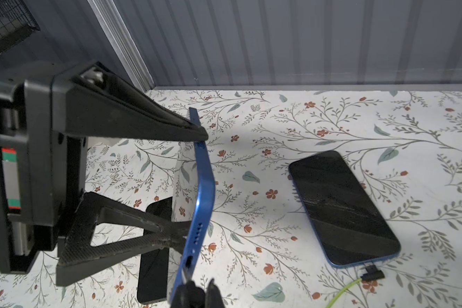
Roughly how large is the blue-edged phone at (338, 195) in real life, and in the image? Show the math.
Real size ~ 14.8 cm
Edges: (319, 153), (368, 262)
Apparent size = sqrt((368 - 319)**2 + (262 - 153)**2) = 120 px
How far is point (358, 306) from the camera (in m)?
0.224
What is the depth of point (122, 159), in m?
0.533
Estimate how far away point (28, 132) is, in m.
0.092
